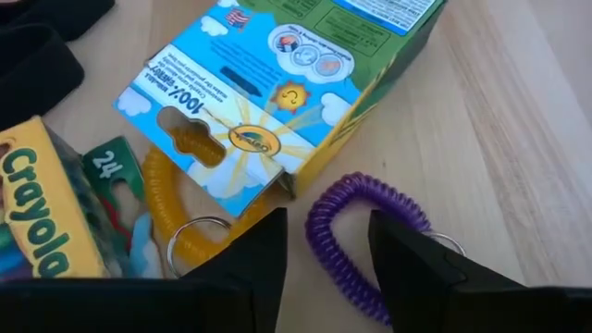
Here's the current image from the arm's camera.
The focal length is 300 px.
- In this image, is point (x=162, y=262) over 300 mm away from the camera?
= no
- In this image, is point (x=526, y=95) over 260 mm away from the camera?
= no
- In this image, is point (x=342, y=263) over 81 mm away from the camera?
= yes
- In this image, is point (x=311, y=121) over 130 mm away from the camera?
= no
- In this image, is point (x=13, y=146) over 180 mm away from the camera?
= no
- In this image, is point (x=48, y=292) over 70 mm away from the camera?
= no
